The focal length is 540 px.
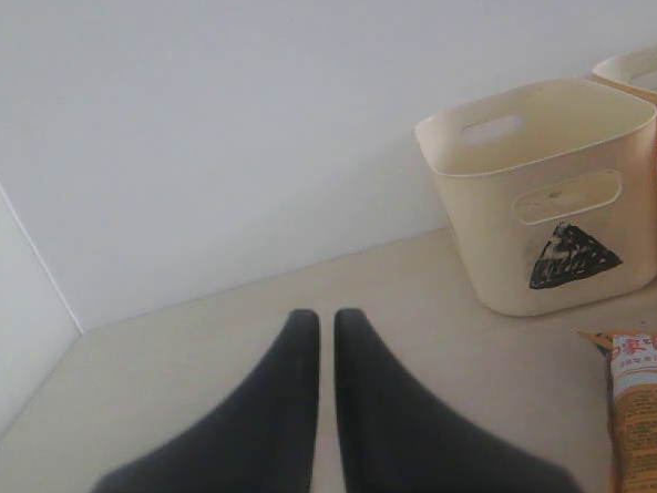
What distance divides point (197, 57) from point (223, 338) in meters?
0.32

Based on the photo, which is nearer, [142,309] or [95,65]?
[95,65]

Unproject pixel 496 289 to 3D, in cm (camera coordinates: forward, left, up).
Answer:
(47.3, -14.5, -3.7)

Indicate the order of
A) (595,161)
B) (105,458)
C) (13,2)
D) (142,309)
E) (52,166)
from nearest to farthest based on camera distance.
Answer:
(595,161)
(105,458)
(13,2)
(52,166)
(142,309)

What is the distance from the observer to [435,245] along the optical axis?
661 millimetres

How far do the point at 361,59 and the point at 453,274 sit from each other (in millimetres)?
259

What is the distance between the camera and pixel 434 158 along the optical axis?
2.016 feet

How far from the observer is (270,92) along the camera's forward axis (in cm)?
62.4

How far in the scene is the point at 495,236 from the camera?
17.33 inches

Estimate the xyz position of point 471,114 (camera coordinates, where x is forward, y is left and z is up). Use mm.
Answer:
(627, -166, 153)

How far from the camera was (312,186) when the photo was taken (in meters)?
0.68

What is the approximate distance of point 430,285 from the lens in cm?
58.0

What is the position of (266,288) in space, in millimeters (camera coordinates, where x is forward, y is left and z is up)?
(698, 79, -54)

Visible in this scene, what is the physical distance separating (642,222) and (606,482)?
20.6 centimetres

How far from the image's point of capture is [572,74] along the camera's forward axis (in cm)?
61.2

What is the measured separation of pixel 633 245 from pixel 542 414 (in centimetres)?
16.1

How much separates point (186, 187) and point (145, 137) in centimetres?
7.6

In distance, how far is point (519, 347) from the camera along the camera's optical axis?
449 millimetres

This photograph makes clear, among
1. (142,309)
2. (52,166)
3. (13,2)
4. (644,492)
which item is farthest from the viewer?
(142,309)

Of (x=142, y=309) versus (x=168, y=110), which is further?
(x=142, y=309)

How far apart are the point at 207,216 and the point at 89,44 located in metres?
0.24

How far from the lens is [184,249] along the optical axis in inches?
28.35

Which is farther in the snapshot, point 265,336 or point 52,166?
point 52,166
